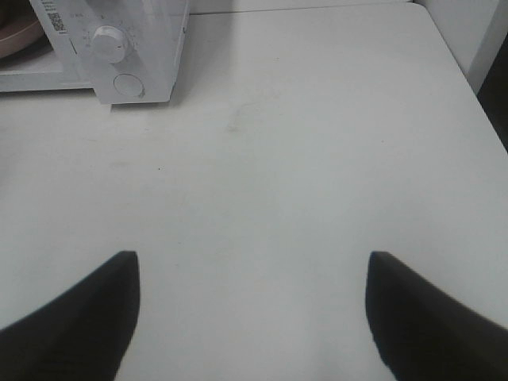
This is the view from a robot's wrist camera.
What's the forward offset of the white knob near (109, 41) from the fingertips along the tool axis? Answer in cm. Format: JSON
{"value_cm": 35.4}

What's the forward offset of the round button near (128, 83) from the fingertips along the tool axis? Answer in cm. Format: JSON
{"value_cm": 40.3}

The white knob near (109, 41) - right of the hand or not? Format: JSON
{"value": false}

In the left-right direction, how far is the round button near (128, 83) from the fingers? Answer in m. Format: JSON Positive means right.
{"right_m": -0.148}

